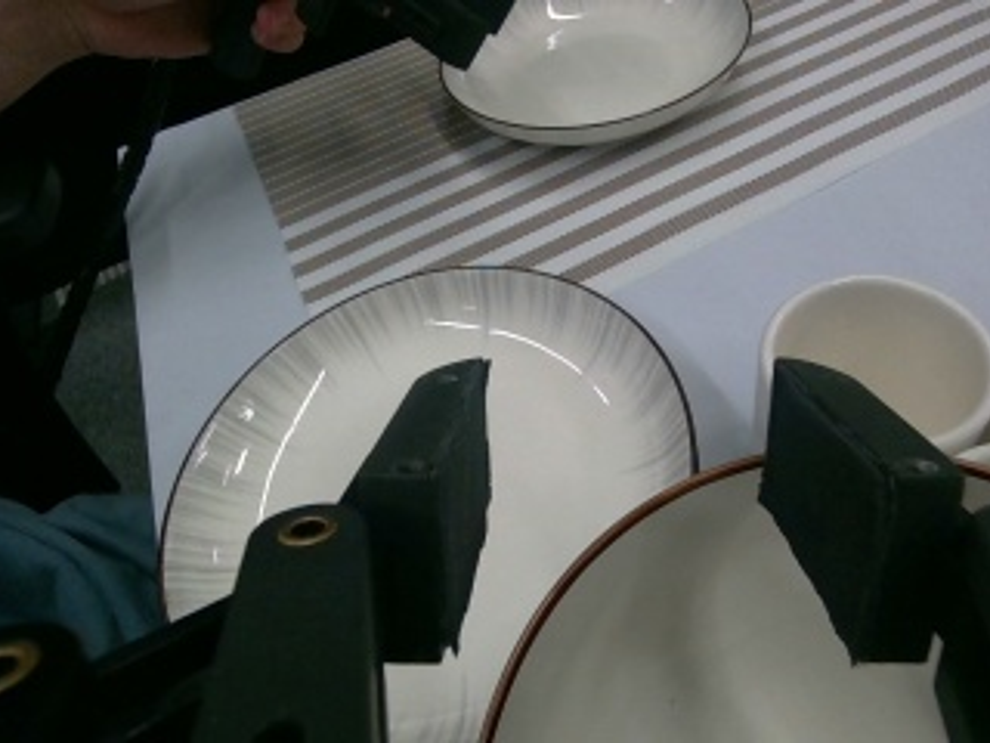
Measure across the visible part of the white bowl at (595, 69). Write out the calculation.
Real size ≈ 16.4 cm
Edges: (443, 72), (728, 72)
Apparent size = 728 - 443 = 285 px
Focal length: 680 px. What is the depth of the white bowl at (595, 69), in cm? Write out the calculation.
Depth = focal length × real size / apparent size = 680 × 16.4 / 285 = 39.1 cm
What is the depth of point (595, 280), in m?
0.314
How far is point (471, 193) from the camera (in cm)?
36.7
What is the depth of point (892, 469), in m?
0.069
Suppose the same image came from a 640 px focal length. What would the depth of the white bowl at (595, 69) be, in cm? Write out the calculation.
Depth = focal length × real size / apparent size = 640 × 16.4 / 285 = 36.8 cm
